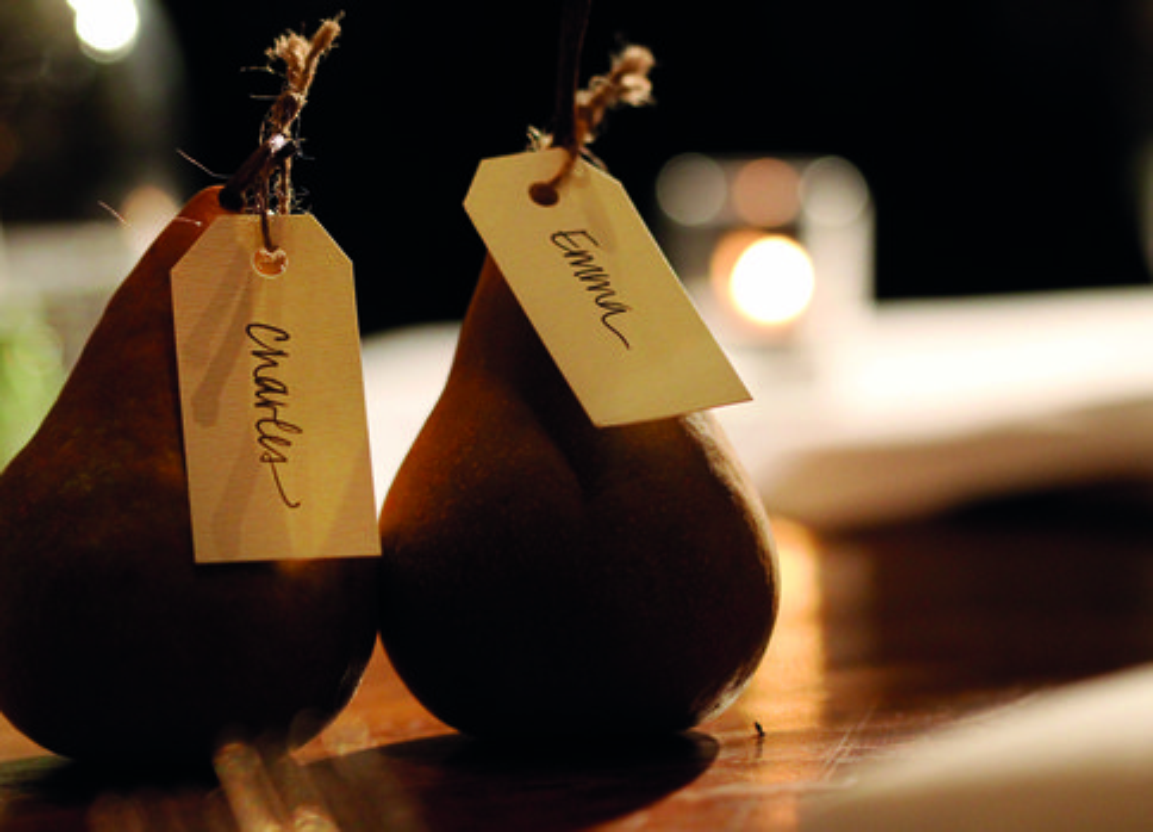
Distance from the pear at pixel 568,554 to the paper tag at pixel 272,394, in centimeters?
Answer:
6 cm.
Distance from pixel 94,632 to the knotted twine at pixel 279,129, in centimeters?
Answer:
10 cm.
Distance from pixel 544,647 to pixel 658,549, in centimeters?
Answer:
3 cm.
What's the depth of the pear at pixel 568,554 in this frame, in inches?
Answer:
15 in.
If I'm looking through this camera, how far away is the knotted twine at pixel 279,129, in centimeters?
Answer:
40 cm.
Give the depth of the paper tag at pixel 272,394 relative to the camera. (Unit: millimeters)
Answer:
389 mm.
